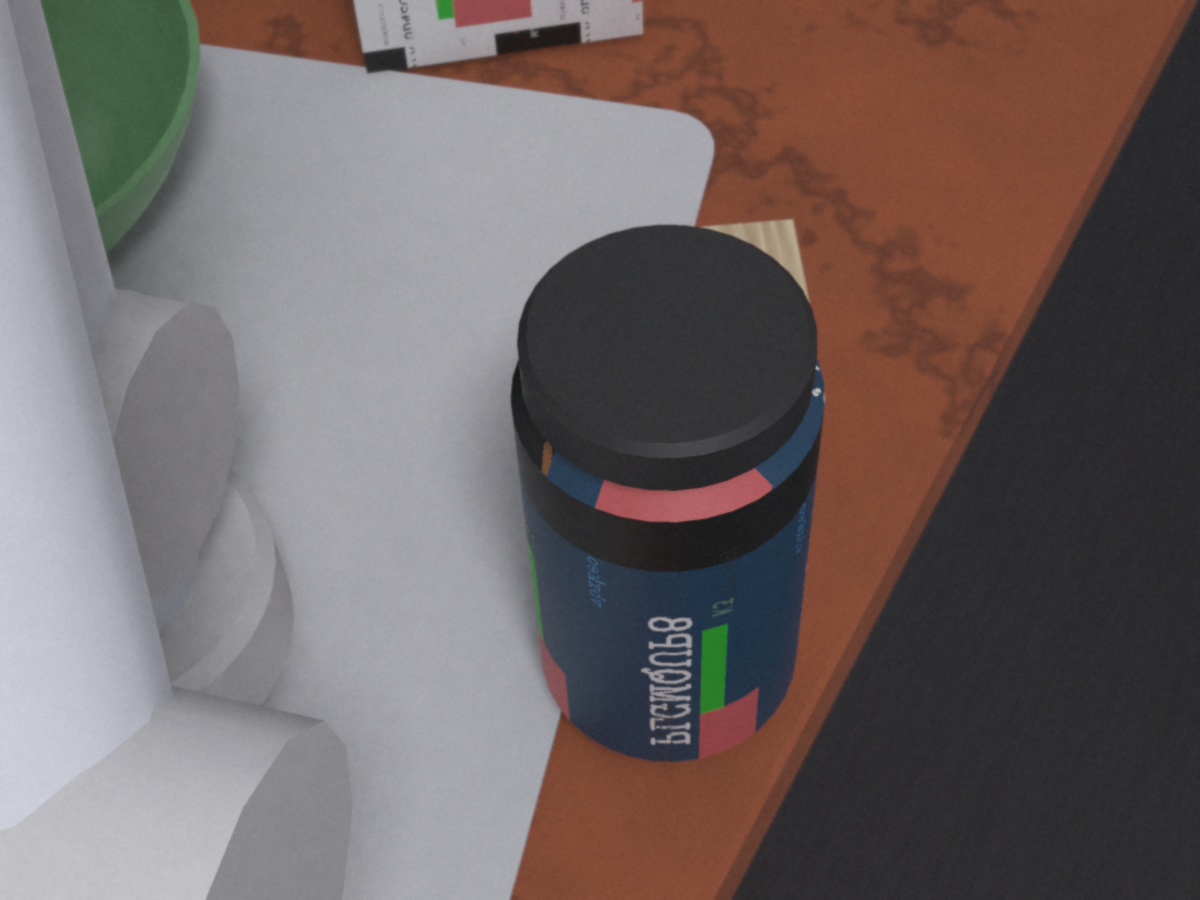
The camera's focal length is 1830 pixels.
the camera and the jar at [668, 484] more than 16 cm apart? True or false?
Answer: True
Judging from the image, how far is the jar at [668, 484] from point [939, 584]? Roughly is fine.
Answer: 109 cm
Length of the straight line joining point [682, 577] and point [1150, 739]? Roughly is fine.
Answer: 104 cm
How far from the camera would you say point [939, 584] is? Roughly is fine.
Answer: 141 cm
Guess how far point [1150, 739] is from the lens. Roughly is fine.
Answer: 133 cm
